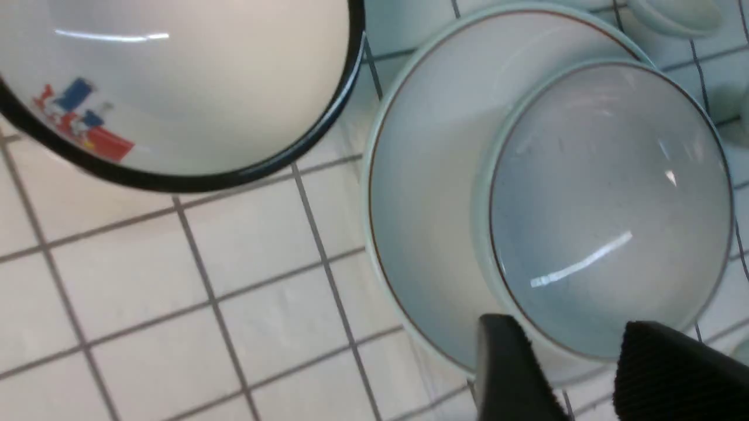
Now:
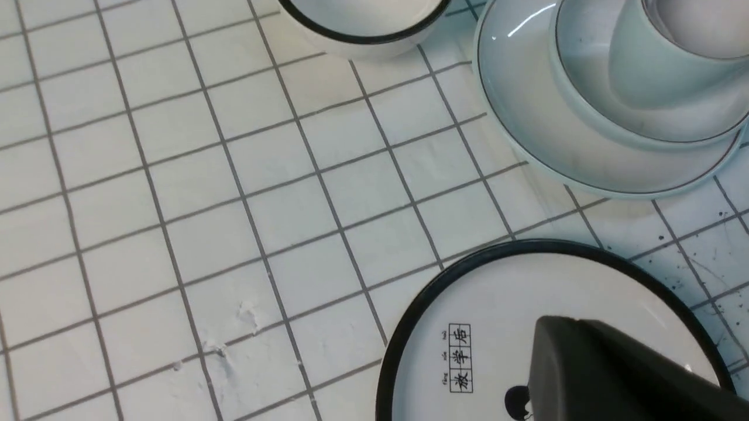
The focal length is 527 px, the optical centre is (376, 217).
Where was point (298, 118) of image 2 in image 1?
[48, 246]
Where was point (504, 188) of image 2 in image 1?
[379, 360]
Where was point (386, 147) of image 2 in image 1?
[209, 300]
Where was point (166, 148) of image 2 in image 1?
out of view
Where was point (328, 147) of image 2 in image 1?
[104, 304]
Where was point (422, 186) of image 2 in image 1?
[262, 361]
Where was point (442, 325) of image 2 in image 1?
out of view
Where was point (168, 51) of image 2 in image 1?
out of view
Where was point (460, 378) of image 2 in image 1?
out of view
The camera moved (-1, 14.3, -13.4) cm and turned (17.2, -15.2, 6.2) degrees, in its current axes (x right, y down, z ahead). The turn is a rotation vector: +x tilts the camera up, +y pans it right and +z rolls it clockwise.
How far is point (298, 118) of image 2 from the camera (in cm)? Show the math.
Same point in image 1: (48, 246)
Lens distortion: small
With the camera's turn undone = (48, 246) rotated by (-17.2, 15.2, -6.2) degrees = (216, 427)
Disparity in y = 427 - 118 = 309 px
Pixels from centre = 427 - 217 = 210 px
Depth = (focal length * move down - pixels from centre * move ahead) / disparity = (527 * 14.3 - 210 * (-13.4)) / 309 = (7536.1 - (-2814)) / 309 = 10350.1 / 309 = 33.5 cm
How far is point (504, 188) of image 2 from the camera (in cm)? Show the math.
Same point in image 1: (379, 360)
Lens distortion: small
With the camera's turn undone = (379, 360) rotated by (-17.2, 15.2, -6.2) degrees = (563, 554)
Disparity in y = 554 - 188 = 366 px
Pixels from centre = 554 - 217 = 337 px
Depth = (focal length * move down - pixels from centre * move ahead) / disparity = (527 * 14.3 - 337 * (-13.4)) / 366 = (7536.1 - (-4515.8)) / 366 = 12051.9 / 366 = 32.9 cm
